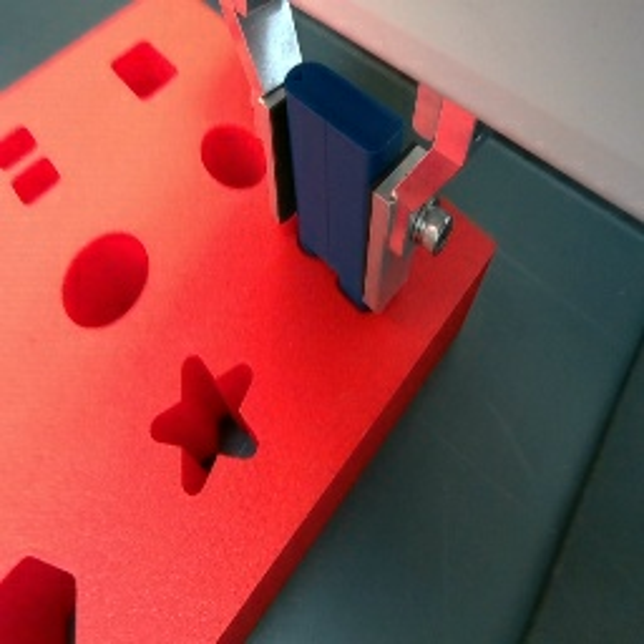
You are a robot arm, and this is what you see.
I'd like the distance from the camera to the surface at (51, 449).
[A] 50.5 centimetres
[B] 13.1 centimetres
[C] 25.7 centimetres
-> [B] 13.1 centimetres
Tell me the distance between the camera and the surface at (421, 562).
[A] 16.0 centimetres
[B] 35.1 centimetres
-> [A] 16.0 centimetres
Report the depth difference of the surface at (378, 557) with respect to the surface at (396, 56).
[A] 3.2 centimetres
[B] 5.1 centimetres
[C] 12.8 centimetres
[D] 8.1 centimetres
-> [D] 8.1 centimetres
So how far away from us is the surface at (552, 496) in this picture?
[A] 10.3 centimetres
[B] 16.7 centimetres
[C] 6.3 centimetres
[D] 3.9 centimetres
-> [B] 16.7 centimetres
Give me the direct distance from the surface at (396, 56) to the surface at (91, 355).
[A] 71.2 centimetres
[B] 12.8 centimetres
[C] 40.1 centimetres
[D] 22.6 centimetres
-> [B] 12.8 centimetres
